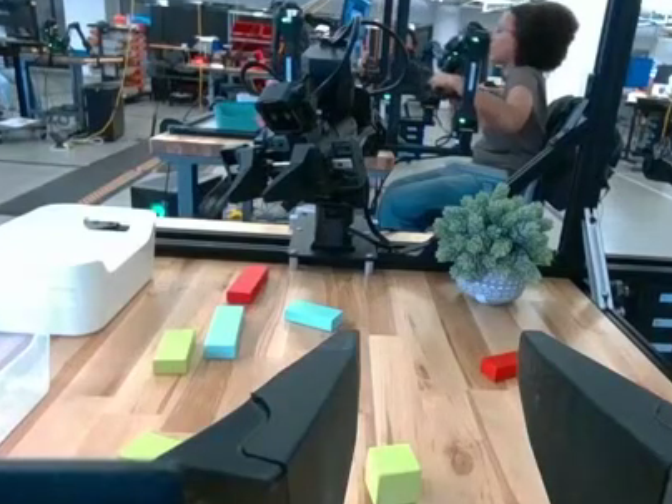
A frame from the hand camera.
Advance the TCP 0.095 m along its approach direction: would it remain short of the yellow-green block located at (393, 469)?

Yes.

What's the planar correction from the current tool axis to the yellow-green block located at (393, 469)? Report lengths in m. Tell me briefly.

Roughly 0.015 m left and 0.196 m down.

